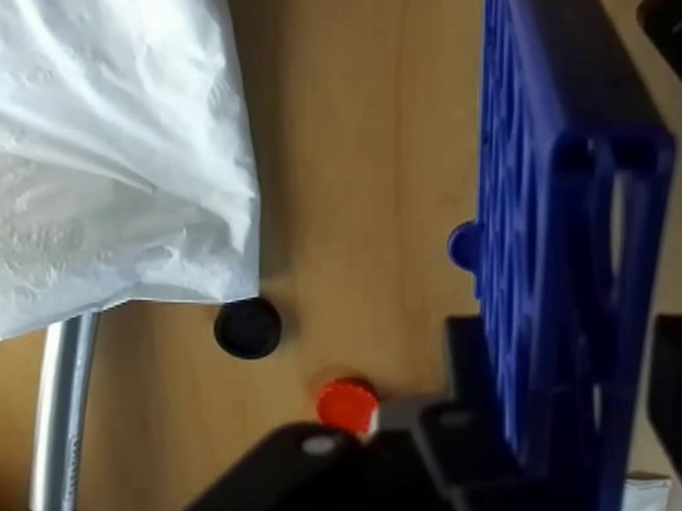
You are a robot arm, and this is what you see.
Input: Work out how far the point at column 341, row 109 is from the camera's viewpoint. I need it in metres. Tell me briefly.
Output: 0.376 meters.
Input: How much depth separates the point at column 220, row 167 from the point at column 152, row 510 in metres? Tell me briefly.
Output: Something like 0.124 meters.
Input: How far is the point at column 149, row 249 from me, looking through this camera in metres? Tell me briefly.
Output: Estimated at 0.391 meters.
